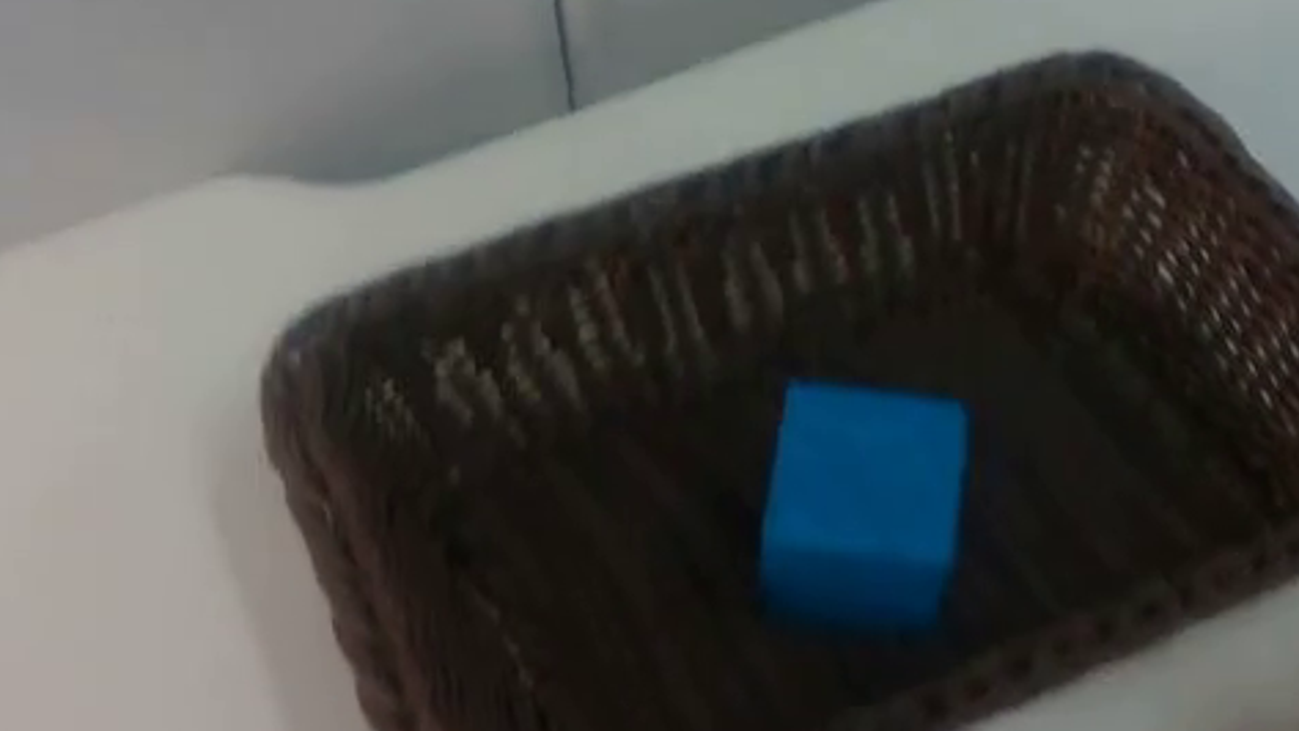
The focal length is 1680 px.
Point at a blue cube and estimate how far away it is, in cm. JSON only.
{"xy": [869, 465], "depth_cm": 43.8}
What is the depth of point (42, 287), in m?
0.547
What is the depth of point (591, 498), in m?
0.490
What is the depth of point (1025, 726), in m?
0.469
